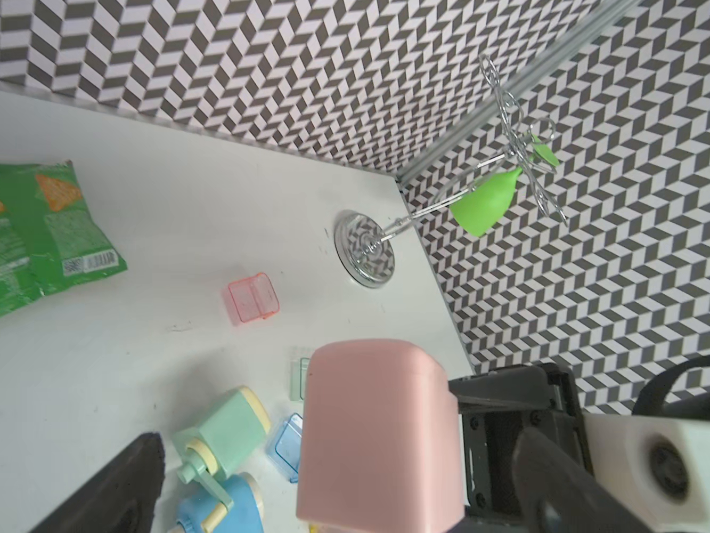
Tell the distance of the fingers tips to the tray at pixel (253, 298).
44.4 centimetres

How far forward along the gripper's axis does the chips bag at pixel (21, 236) sit relative to the gripper's fingertips?
24.2 centimetres

In which lateral direction, left or right, does the chips bag sit relative to the gripper?
left

